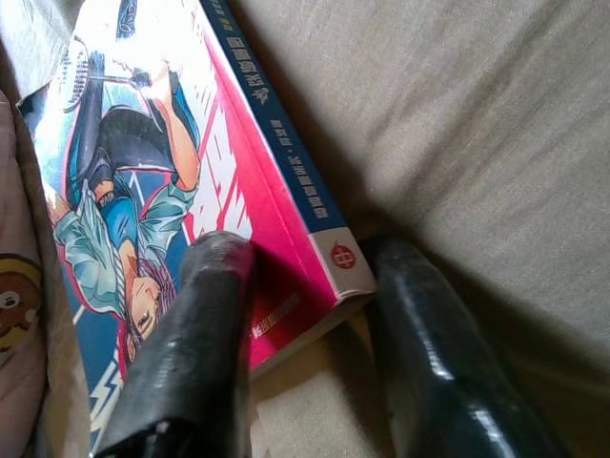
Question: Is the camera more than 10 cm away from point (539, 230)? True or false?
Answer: false

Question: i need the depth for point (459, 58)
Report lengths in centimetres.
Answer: 7.7 cm

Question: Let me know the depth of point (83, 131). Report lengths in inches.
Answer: 7.9 in

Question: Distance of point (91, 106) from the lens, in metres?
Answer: 0.194 m

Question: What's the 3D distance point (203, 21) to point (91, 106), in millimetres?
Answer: 104 mm

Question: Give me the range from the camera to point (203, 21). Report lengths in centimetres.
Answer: 12.2 cm

